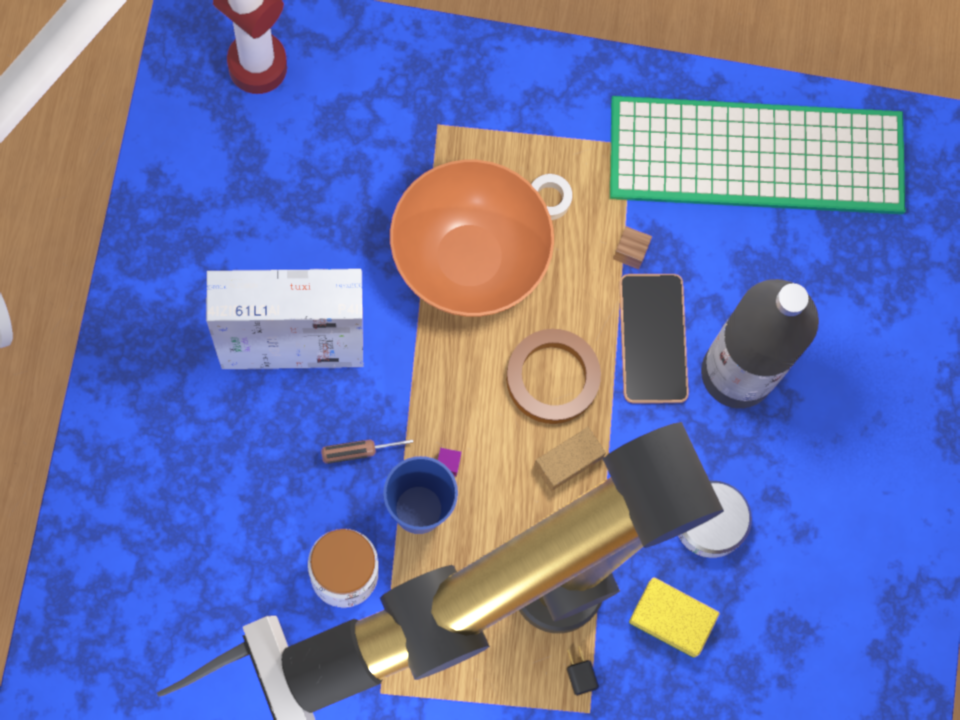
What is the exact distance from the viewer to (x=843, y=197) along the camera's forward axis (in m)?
2.29

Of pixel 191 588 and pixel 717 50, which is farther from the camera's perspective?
pixel 717 50

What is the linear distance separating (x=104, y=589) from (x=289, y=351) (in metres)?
0.34

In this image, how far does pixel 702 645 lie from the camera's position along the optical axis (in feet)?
6.98

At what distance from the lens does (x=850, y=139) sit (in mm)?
2304

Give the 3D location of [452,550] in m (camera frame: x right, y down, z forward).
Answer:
(-0.031, 0.218, 2.169)

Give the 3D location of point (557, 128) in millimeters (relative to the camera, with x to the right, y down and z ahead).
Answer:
(94, -282, 2308)

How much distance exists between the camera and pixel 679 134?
2294 millimetres

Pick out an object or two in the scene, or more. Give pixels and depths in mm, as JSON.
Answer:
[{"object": "bottle", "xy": [759, 343], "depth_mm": 1998}, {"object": "sponge", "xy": [674, 617], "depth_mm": 2133}]

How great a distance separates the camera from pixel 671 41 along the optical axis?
3.21 meters

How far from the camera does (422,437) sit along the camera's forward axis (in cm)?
220.0

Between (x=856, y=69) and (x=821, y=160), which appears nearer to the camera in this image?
(x=821, y=160)

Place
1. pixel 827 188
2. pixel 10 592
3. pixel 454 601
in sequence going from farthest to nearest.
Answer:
pixel 10 592, pixel 827 188, pixel 454 601

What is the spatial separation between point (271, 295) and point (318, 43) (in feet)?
1.44

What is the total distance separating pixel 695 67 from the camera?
7.671ft

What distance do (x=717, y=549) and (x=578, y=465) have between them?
0.18 m

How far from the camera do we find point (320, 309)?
6.623 ft

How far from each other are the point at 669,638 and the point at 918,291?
0.53 meters
